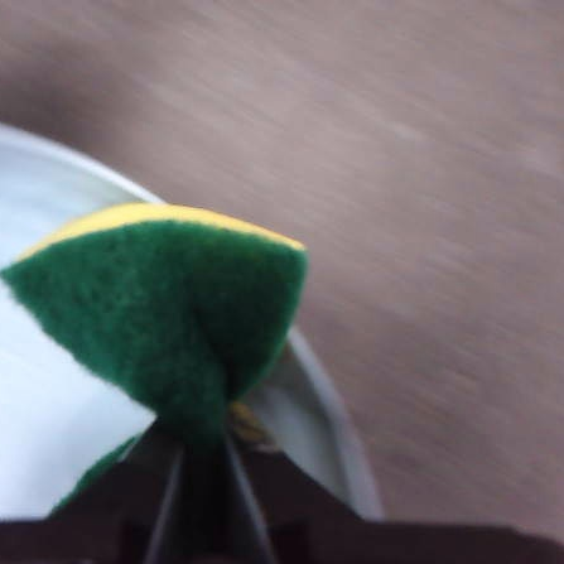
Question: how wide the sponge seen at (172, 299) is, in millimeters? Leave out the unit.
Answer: 50

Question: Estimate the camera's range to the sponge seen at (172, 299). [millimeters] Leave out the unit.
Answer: 109

